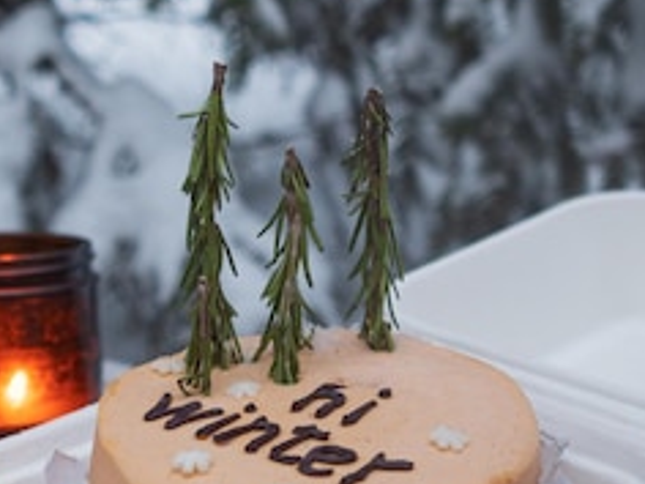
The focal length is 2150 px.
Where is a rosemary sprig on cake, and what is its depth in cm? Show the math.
Pixel: (209, 244)
Opposite edges: (206, 392), (217, 61)
Apparent span = √((217 − 206)² + (392 − 61)²) = 331 px
Real span ≈ 9.1 cm
Depth = focal length × real span / apparent span = 2150 × 9.1 / 331 = 59.1 cm
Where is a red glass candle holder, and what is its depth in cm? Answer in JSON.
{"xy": [1, 329], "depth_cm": 70.9}
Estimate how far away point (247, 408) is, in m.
0.581
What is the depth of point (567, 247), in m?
0.816
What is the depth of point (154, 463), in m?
0.553
